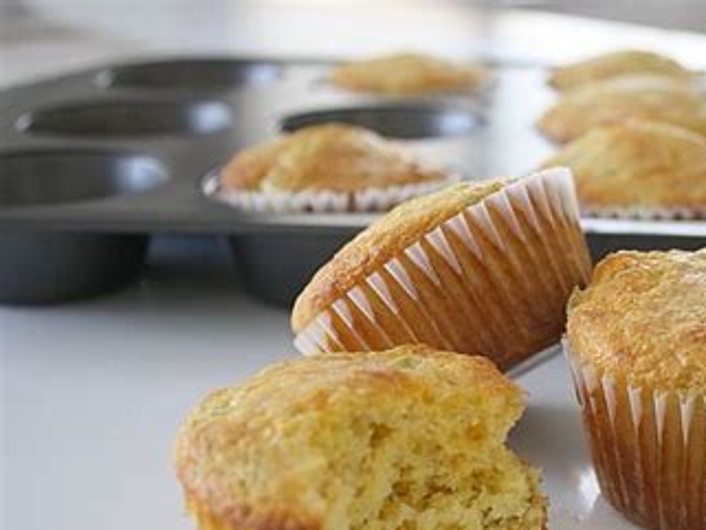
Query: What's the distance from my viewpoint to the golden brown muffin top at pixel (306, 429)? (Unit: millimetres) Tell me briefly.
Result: Close to 377 mm.
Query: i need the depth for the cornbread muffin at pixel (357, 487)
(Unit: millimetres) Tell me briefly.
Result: Depth: 386 mm.
